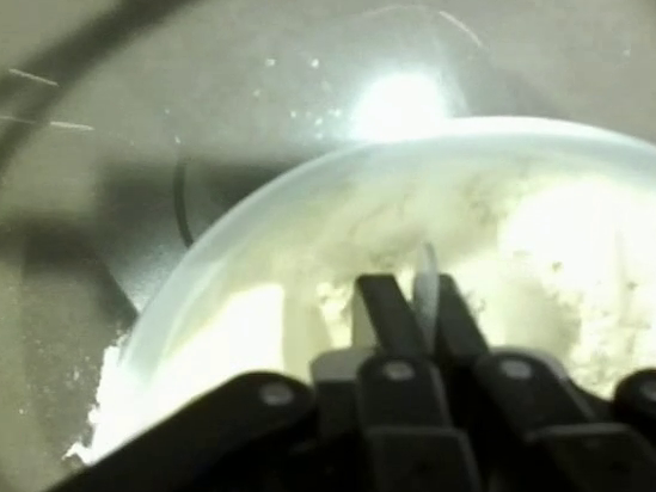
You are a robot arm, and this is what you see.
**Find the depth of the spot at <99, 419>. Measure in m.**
0.250 m

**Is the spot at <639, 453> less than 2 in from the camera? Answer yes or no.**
no

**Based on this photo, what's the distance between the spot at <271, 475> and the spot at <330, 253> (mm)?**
77 mm

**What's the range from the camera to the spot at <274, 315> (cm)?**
19.0 cm

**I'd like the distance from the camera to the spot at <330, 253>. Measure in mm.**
188 mm

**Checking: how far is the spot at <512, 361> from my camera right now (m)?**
0.133 m

